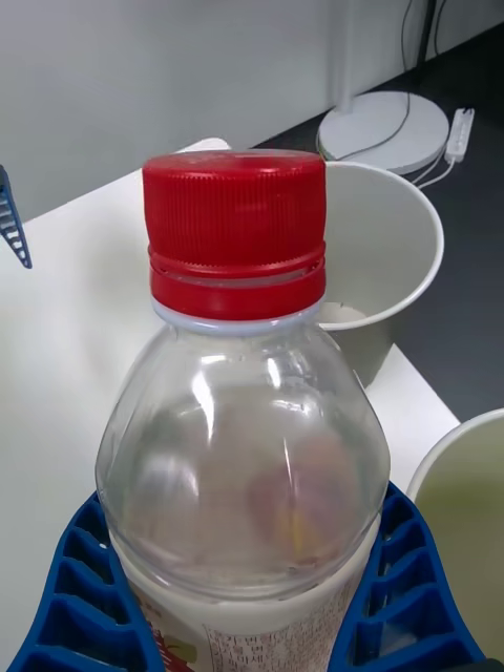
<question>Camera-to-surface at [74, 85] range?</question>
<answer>140.9cm</answer>
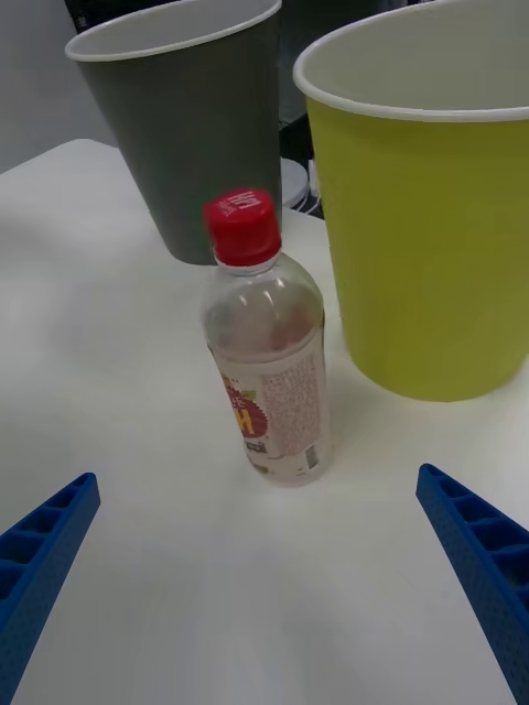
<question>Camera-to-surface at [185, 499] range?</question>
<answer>32.8cm</answer>
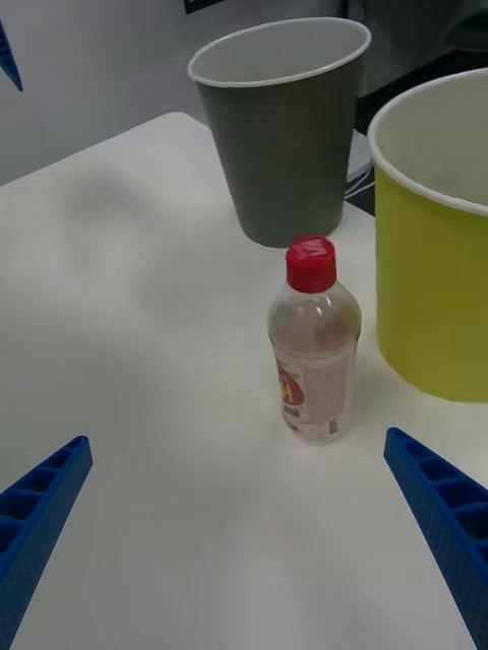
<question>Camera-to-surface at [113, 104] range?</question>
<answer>166.0cm</answer>
